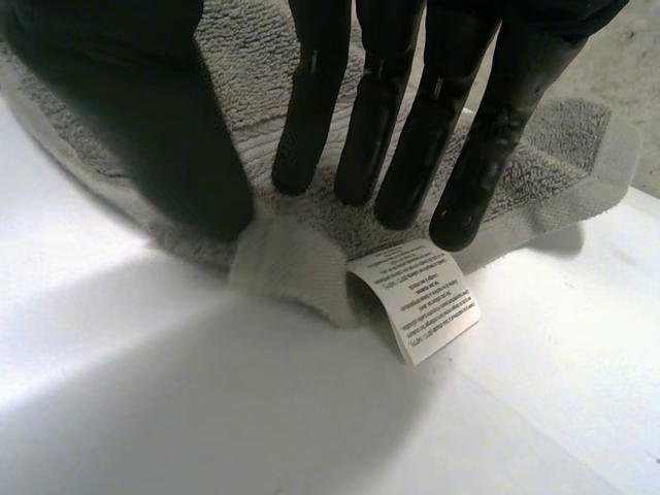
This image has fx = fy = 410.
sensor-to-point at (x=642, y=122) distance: 0.502 m
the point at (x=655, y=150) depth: 0.502 m
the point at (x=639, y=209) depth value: 0.452 m
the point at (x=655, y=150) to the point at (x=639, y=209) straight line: 0.110 m
